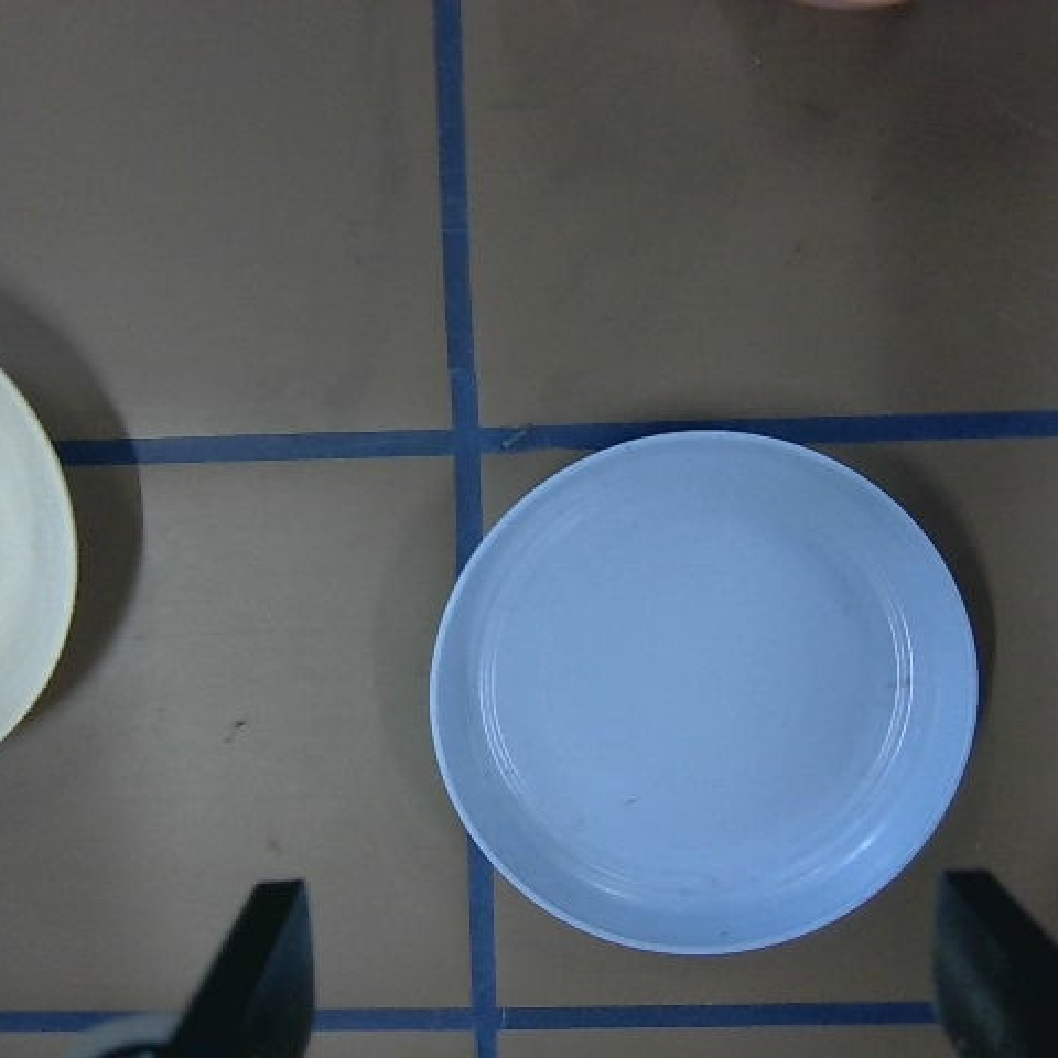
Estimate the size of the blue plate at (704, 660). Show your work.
Real size ≈ 20.2 cm
Edge pixels: (433, 693), (975, 693)
Apparent size = 975 − 433 = 542 px
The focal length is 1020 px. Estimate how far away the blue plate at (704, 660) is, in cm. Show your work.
Distance from the camera = focal length × real size ÷ apparent size = 1020 × 20.2 ÷ 542 = 38.0 cm
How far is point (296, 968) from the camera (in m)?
0.138
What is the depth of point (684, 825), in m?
0.408
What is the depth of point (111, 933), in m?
0.425
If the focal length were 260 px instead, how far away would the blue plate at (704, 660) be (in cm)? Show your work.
Distance from the camera = focal length × real size ÷ apparent size = 260 × 20.2 ÷ 542 = 9.7 cm
